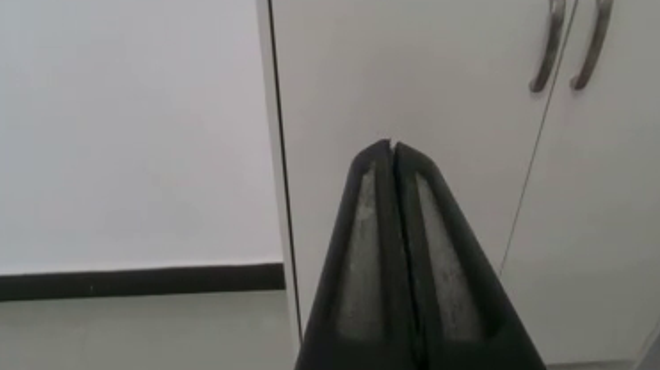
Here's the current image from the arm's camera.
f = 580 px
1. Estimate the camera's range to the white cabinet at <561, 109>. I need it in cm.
54.4
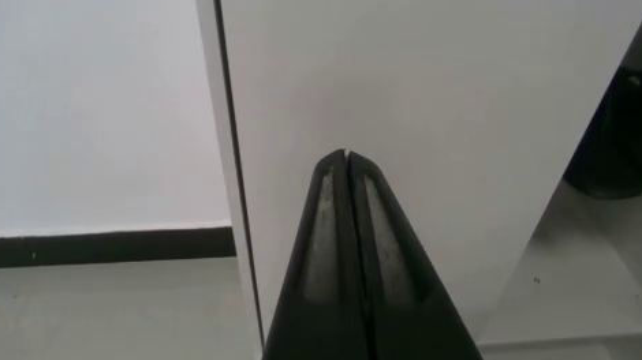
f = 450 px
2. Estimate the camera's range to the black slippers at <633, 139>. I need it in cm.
44.8
